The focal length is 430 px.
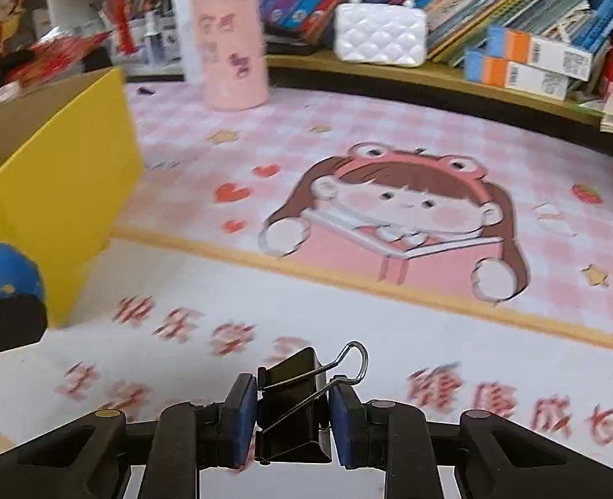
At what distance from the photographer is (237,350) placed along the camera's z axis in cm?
24.8

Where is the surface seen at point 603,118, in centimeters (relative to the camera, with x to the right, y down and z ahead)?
(31.4, -14.5, 36.5)

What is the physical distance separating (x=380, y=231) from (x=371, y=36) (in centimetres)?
34.2

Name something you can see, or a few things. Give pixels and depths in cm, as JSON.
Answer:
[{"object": "pink cartoon desk mat", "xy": [392, 220], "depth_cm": 34.5}, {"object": "black binder clip", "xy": [290, 412], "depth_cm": 12.4}, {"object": "white quilted bag", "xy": [379, 32], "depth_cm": 52.9}, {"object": "yellow box", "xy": [33, 185], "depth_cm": 22.8}, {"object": "pink cylinder holder", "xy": [230, 47], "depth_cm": 48.6}]

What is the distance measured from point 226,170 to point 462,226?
226mm

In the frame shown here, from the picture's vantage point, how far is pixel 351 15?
52.4 cm

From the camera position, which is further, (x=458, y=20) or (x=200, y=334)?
(x=458, y=20)

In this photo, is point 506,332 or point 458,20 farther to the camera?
point 458,20

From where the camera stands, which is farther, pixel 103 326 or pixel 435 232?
pixel 435 232

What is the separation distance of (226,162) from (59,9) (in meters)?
0.707

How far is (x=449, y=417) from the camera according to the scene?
210 mm

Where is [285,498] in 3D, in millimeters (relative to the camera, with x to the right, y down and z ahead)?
(-9, 116, 179)

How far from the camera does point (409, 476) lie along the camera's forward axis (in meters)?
0.064

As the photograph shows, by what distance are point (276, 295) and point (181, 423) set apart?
20.2 centimetres

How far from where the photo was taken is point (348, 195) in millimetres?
375

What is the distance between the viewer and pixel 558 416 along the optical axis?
20.3cm

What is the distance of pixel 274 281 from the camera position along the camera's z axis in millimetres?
293

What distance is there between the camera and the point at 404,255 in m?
0.312
